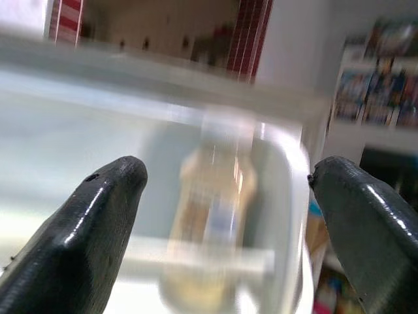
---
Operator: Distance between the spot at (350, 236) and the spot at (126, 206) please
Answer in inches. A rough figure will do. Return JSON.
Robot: {"estimate_in": 3}
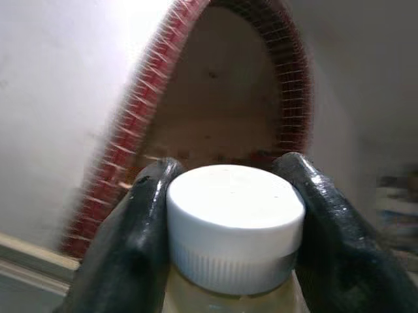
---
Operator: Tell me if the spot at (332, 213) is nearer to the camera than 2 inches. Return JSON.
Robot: {"estimate": false}
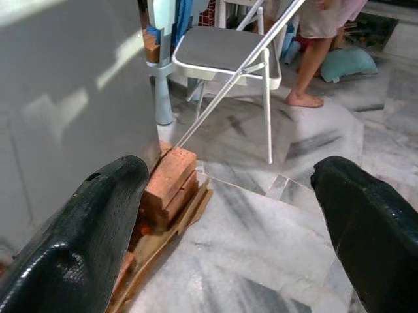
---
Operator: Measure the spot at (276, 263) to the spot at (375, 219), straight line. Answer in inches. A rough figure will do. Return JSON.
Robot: {"estimate_in": 34}
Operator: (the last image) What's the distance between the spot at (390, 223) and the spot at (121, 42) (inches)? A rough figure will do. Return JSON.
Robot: {"estimate_in": 22}
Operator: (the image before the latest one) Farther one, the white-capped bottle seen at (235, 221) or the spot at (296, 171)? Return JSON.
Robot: {"estimate": "spot at (296, 171)"}
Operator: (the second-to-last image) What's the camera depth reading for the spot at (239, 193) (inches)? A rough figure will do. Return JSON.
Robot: {"estimate_in": 3}
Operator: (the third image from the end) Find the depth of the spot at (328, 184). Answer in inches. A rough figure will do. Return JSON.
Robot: {"estimate_in": 4}
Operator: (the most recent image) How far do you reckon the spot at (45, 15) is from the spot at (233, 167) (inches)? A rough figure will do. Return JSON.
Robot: {"estimate_in": 34}
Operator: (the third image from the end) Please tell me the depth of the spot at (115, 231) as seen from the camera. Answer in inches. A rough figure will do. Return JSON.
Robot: {"estimate_in": 3}
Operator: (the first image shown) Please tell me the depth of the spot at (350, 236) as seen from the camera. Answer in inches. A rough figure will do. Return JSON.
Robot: {"estimate_in": 3}
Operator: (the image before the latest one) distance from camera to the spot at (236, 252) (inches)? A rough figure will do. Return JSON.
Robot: {"estimate_in": 2}
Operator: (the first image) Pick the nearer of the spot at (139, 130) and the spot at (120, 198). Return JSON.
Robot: {"estimate": "spot at (120, 198)"}
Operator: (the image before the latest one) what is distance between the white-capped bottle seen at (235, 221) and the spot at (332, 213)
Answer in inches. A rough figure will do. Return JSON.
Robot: {"estimate_in": 1}
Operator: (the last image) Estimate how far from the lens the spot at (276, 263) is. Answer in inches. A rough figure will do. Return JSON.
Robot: {"estimate_in": 34}
